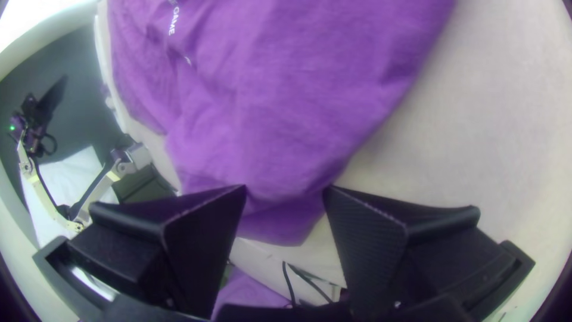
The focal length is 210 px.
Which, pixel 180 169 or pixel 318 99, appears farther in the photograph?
pixel 180 169

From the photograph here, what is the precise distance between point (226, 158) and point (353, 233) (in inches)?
3.40

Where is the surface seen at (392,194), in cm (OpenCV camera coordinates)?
(6.6, 3.6, 11.3)

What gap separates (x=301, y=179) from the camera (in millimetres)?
91

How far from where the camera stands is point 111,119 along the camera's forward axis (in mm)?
895

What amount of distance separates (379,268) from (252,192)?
0.073 metres

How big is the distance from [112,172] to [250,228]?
21.61 inches

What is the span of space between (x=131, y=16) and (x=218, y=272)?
0.327 m

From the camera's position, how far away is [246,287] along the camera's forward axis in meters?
0.565

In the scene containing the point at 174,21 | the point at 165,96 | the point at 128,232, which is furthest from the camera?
the point at 165,96

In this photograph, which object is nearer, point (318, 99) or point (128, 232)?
point (128, 232)

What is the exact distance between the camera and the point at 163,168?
1.525ft

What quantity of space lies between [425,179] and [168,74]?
0.820 feet

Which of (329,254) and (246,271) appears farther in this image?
(246,271)

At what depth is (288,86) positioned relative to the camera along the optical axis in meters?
0.086

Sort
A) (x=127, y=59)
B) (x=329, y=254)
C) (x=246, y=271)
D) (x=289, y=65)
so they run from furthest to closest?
(x=246, y=271), (x=127, y=59), (x=329, y=254), (x=289, y=65)

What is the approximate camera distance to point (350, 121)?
0.268ft

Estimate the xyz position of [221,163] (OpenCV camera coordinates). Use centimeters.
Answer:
(-4.1, 1.7, 12.6)

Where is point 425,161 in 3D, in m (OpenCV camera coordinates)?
(0.074, 0.013, 0.091)

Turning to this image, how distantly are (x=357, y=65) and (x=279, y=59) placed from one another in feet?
0.108

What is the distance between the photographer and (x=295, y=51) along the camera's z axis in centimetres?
8.0

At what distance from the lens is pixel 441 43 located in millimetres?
61

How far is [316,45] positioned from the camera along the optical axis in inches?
3.00
